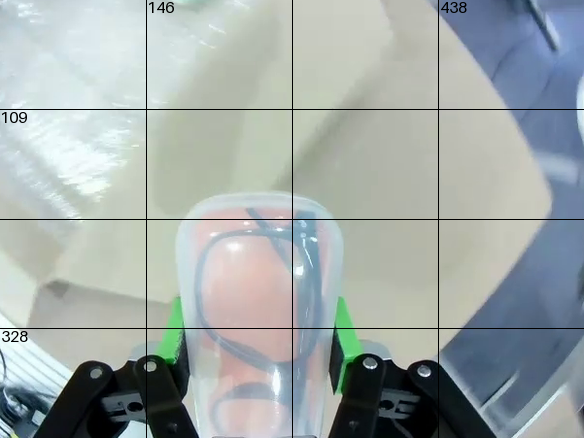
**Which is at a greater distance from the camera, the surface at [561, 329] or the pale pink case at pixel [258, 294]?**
The surface at [561, 329]

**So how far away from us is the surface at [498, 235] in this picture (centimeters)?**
40.5cm

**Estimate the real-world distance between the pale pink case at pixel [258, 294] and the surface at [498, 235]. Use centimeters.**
39.8cm

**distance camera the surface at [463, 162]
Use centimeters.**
36.6cm

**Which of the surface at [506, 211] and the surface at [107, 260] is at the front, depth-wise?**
The surface at [107, 260]

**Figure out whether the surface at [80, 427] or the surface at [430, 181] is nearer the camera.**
The surface at [80, 427]

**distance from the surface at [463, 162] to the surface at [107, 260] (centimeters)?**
37.1cm

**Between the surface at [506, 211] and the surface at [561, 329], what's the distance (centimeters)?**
198.3cm

